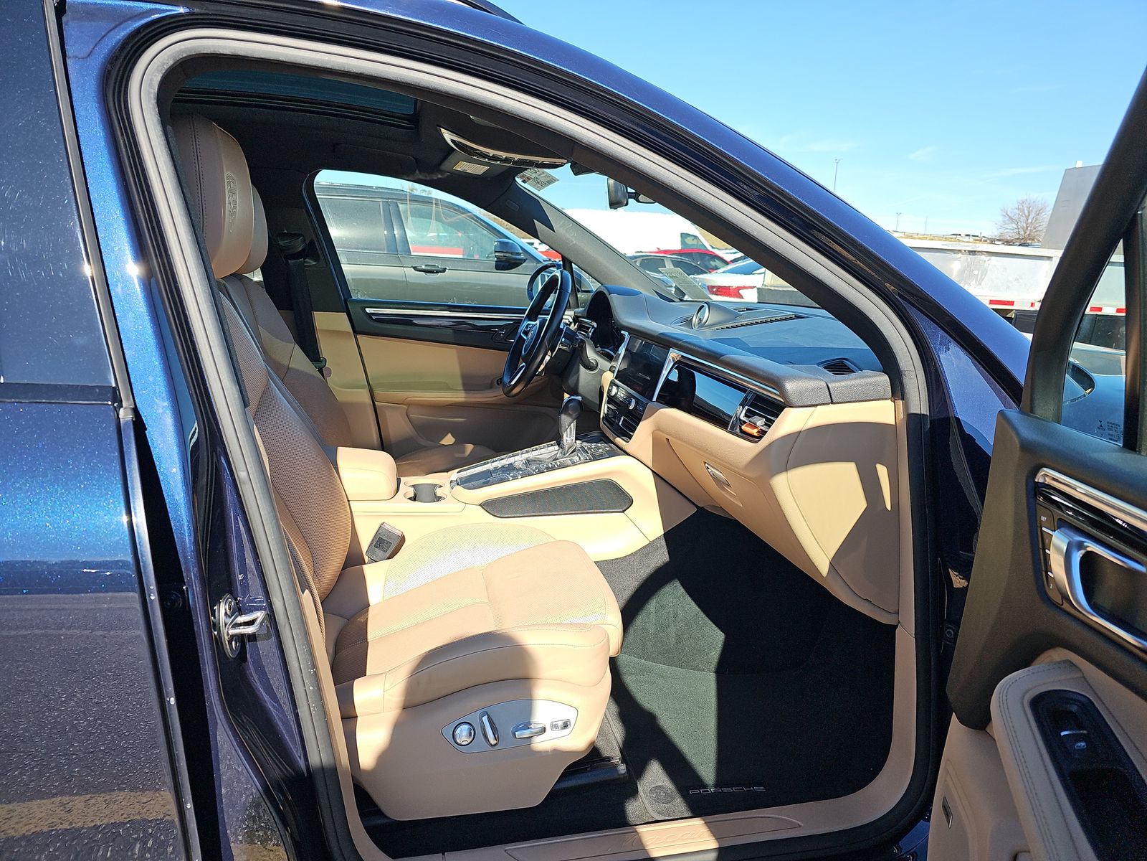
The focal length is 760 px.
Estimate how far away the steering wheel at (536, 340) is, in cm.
202.8
